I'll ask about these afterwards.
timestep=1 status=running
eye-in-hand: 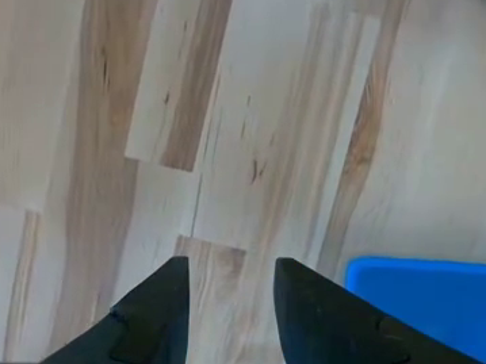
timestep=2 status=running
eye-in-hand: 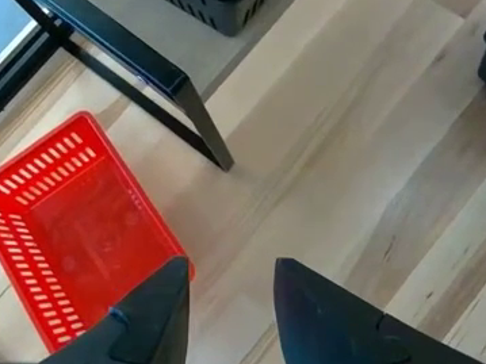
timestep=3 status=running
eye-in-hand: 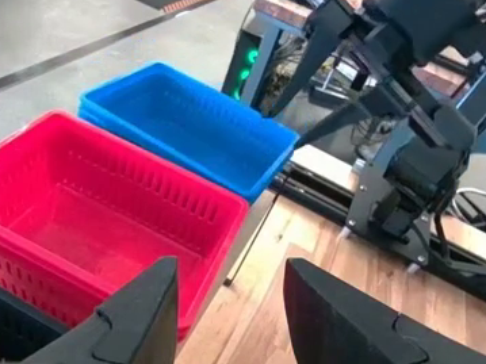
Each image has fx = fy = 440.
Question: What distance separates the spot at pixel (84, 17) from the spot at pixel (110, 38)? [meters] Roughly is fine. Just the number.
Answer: 0.31

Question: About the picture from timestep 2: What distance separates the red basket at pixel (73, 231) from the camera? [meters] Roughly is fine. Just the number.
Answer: 0.36

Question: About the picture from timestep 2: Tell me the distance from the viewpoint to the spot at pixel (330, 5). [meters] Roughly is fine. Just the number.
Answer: 0.40

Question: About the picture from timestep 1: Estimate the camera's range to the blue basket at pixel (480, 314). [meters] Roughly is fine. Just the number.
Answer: 0.28

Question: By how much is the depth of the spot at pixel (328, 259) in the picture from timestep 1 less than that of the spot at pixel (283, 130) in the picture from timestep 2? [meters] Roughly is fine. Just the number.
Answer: 0.10

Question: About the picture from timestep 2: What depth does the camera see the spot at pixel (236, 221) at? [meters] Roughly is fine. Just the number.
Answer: 0.36

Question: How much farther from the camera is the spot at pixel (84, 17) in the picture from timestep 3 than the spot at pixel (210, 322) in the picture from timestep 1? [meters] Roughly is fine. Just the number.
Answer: 2.59

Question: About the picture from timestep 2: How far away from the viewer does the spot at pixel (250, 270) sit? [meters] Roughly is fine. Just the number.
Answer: 0.35

